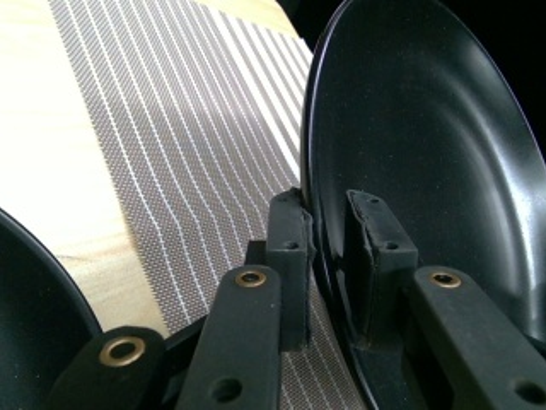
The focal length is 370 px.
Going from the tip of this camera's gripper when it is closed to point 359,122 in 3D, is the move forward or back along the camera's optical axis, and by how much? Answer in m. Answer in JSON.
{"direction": "forward", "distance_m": 0.059}

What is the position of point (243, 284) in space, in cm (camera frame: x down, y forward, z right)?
(1.5, 7.0, -0.6)

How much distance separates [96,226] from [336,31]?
0.474 feet

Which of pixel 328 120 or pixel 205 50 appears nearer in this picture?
pixel 328 120

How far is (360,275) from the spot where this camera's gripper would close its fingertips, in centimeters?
3.1

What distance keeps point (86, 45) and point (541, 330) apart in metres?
0.32

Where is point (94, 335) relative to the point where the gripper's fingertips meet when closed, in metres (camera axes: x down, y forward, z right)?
(0.037, 0.016, -0.077)

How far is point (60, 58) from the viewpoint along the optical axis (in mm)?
224

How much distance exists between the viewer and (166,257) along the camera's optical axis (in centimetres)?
20.0

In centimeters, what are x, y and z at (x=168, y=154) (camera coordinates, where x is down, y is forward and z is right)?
(-3.2, 23.8, -6.6)

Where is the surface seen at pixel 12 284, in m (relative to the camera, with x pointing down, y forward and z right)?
(0.027, 0.131, -0.089)

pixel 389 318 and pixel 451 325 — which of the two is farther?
pixel 389 318

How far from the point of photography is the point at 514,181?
221 mm

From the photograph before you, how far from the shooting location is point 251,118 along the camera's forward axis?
31.5cm

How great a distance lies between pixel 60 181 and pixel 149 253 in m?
0.06

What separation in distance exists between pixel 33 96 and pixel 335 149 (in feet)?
0.53

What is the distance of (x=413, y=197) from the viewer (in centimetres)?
18.6

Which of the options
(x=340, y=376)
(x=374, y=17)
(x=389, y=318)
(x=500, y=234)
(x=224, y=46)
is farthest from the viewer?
(x=224, y=46)

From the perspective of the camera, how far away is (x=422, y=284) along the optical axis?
0.07 metres

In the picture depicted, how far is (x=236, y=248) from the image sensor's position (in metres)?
0.23

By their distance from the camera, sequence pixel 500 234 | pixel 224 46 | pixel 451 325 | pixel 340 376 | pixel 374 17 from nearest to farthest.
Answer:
pixel 451 325
pixel 374 17
pixel 500 234
pixel 340 376
pixel 224 46

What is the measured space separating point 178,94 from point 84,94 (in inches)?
2.67

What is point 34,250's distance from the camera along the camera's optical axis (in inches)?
5.10

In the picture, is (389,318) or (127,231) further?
(127,231)

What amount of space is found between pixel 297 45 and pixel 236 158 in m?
0.25

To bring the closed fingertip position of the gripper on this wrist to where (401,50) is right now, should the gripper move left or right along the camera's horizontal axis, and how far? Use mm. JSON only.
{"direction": "right", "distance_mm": 52}

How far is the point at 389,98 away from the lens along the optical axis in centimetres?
18.7
